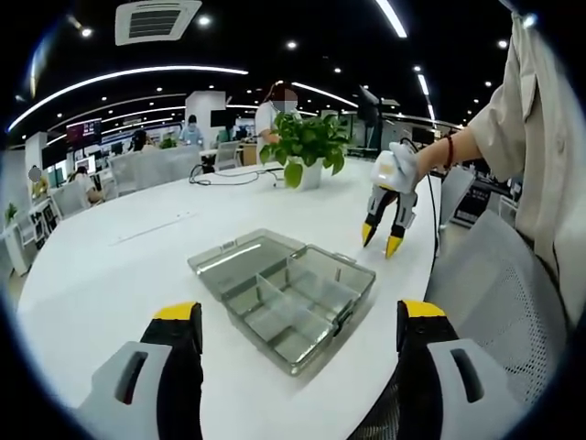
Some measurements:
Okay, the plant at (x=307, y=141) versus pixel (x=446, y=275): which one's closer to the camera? Pixel (x=446, y=275)
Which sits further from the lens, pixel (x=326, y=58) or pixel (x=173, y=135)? Pixel (x=173, y=135)
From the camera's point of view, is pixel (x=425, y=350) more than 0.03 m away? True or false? True
